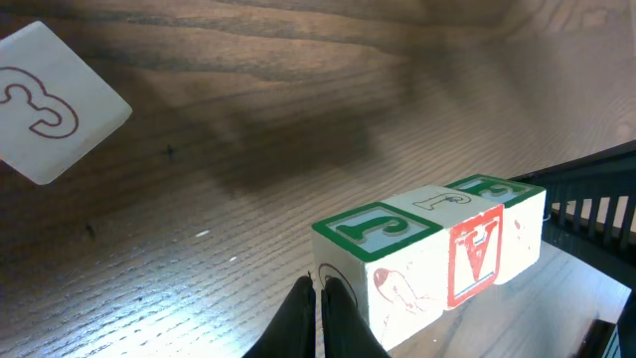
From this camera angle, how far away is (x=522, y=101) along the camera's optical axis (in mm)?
309

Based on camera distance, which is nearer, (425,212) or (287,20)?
(425,212)

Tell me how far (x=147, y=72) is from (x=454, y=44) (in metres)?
0.213

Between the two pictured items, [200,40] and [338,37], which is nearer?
[200,40]

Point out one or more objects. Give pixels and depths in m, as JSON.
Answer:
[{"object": "blocks", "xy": [436, 248], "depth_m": 0.090}]

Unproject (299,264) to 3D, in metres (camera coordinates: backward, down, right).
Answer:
(-0.161, 0.042, -0.011)

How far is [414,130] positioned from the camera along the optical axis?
21.3 centimetres

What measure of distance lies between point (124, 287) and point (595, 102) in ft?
1.913

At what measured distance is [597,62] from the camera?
0.451 metres

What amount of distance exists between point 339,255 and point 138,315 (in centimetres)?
8.5

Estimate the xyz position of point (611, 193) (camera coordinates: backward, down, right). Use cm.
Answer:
(-11.5, 0.5, 10.5)

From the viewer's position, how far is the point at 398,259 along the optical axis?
0.273 feet

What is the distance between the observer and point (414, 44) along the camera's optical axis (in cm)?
21.4

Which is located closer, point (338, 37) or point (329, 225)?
point (329, 225)

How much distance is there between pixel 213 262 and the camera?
0.445 ft

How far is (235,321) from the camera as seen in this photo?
14.1cm

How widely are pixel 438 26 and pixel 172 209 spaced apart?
214 mm

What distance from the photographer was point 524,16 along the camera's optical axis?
31.3 centimetres
